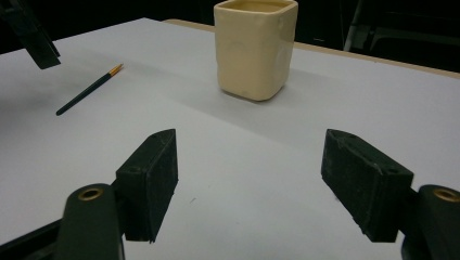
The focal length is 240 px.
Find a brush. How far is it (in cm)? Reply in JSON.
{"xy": [87, 91], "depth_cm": 33.9}
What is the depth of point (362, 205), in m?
0.076
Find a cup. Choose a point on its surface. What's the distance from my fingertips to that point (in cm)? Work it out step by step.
Where the fingertips would meet: pixel (248, 143), depth ≈ 11.2 cm
Cup: pixel (255, 46), depth ≈ 26.2 cm
Ahead = object depth - fingertip depth = 26.2 - 11.2 = 15.0 cm
Right of the fingertips ≈ 2.0 cm
Down from the fingertips ≈ -10.0 cm
Straight-line distance = √(ahead² + right² + down²) = √(15.0² + 2.0² + (-10.0)²) = 18.1 cm
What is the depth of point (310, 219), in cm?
18.1
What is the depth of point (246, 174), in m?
0.217
